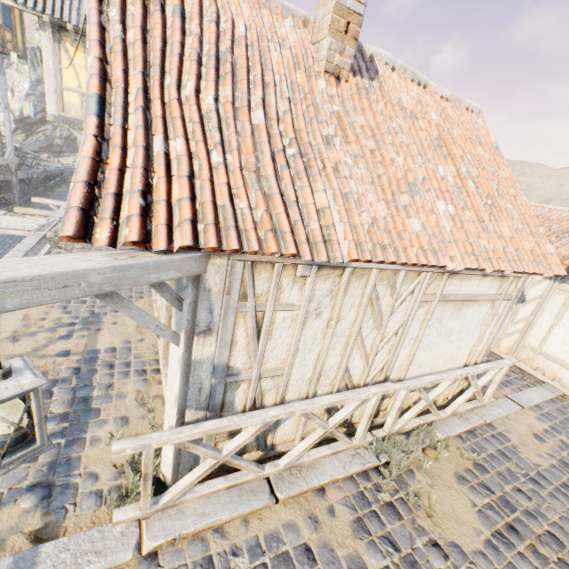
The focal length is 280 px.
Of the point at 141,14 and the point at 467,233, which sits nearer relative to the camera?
the point at 141,14

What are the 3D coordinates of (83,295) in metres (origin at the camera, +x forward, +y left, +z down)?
(1.72, 1.21, 0.07)

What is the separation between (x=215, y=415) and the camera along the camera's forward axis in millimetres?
3213

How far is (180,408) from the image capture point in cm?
298

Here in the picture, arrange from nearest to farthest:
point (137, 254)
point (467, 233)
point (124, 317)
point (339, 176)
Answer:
point (137, 254), point (339, 176), point (467, 233), point (124, 317)

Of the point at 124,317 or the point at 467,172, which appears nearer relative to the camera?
the point at 467,172

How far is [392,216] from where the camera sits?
3.62m

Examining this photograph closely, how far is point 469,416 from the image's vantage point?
557 centimetres

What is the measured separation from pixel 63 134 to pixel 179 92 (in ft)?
188

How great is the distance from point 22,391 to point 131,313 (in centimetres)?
76

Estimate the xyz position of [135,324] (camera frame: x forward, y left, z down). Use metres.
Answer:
(6.24, 3.27, 0.87)

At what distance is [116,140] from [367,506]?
4841 mm

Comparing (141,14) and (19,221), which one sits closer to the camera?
(141,14)

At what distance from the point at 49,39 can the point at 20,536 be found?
1468 centimetres

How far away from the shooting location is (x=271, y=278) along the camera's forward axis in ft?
9.30

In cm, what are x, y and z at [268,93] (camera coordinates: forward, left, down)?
(345, 20, -231)

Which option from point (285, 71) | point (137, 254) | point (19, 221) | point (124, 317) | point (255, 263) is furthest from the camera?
point (19, 221)

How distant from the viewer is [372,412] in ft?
13.4

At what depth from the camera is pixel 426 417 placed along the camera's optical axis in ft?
16.6

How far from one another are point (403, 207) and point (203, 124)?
2.67m

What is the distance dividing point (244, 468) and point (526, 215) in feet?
22.2

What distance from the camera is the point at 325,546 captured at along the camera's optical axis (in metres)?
3.12

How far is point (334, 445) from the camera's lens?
411 centimetres
